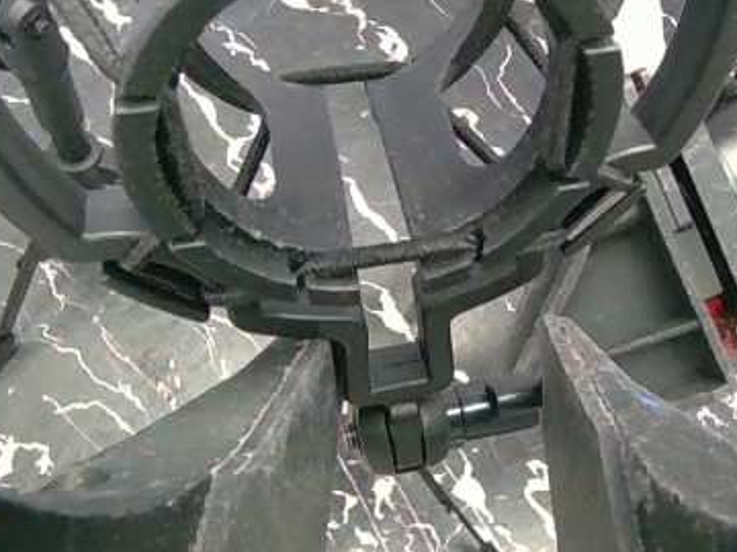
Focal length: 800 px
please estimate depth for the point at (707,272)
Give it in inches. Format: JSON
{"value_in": 9.3}
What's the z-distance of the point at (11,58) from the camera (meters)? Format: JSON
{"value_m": 0.304}
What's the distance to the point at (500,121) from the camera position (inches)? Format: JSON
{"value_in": 21.1}
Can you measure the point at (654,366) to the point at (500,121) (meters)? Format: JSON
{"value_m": 0.323}
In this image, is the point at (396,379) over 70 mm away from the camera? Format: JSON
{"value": true}
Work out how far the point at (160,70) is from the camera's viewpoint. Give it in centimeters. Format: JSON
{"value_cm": 8.5}
